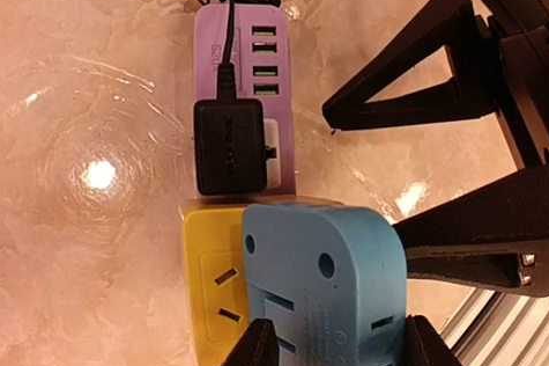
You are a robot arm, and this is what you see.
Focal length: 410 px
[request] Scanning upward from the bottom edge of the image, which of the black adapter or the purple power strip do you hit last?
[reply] the purple power strip
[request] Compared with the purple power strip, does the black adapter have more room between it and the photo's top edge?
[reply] yes
